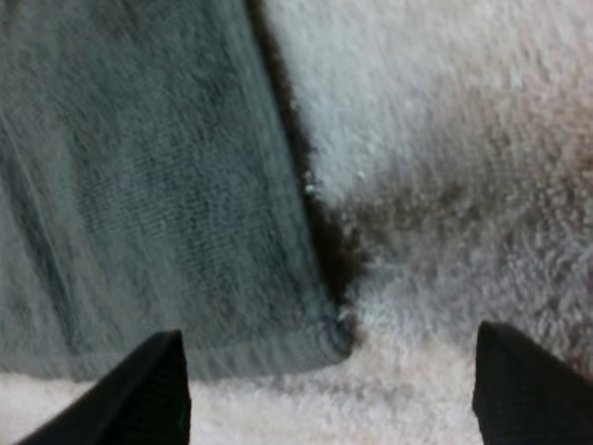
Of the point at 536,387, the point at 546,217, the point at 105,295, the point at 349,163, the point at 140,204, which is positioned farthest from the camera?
the point at 105,295

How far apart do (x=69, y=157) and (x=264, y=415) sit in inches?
4.81

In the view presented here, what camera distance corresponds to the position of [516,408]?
99 mm

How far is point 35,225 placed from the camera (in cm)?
25.8

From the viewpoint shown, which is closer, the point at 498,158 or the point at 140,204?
the point at 498,158

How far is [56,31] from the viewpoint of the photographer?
0.198m

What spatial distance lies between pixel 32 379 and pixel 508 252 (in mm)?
294

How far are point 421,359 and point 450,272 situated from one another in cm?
2.9

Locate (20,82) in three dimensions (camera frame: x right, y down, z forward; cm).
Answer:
(-11.2, -5.9, 22.5)

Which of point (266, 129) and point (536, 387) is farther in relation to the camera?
point (266, 129)

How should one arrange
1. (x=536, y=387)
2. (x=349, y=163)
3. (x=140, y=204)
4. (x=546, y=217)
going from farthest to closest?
(x=140, y=204), (x=349, y=163), (x=546, y=217), (x=536, y=387)

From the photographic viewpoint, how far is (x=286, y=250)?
0.160 m

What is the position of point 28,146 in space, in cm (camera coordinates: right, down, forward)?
(-11.5, -3.5, 23.8)

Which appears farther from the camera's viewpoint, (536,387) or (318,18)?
(318,18)

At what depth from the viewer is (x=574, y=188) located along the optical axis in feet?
0.347

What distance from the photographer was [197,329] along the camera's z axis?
0.203 m

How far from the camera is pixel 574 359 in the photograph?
117mm

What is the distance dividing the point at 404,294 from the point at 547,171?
46 millimetres

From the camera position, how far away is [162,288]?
0.209 m

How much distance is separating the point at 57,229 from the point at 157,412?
0.178 m

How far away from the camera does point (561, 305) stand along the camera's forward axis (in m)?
0.114

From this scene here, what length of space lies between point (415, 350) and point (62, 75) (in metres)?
0.156

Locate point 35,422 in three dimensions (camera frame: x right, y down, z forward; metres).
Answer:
(-0.160, 0.115, 0.341)
